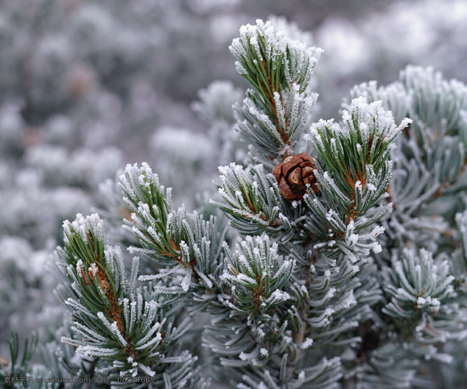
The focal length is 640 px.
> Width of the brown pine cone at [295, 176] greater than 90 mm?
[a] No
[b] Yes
[a]
